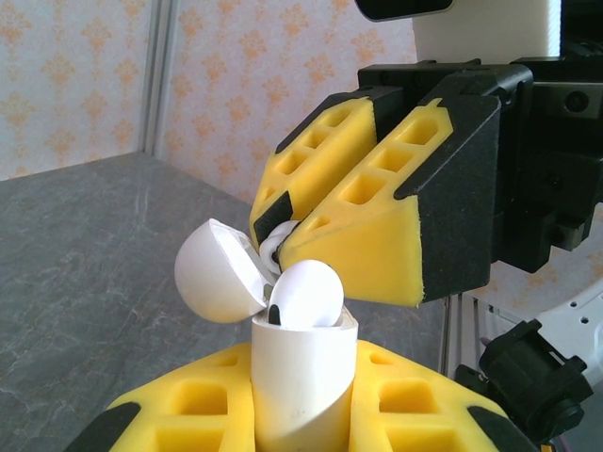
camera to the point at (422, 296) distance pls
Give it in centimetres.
About 10 centimetres

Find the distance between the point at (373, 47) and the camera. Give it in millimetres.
About 619 millimetres

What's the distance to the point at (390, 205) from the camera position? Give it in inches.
About 4 inches

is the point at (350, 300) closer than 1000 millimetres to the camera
Yes

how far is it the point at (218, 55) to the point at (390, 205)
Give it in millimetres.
About 744 millimetres

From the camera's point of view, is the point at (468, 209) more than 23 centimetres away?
No

